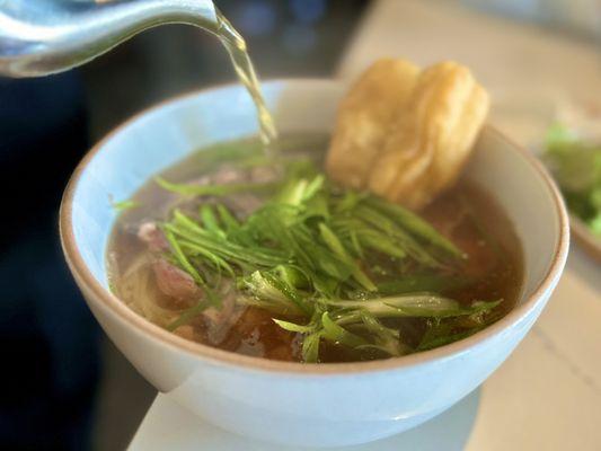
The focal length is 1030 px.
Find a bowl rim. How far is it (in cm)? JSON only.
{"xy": [293, 367], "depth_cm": 33.1}
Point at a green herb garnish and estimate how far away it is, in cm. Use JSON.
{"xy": [323, 263], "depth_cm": 42.1}
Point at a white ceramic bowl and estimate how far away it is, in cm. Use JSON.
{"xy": [282, 382], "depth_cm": 33.0}
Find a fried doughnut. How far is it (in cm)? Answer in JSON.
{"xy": [412, 136], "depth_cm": 47.8}
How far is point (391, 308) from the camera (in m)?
0.398
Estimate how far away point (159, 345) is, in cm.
34.0
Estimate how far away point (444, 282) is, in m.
0.428
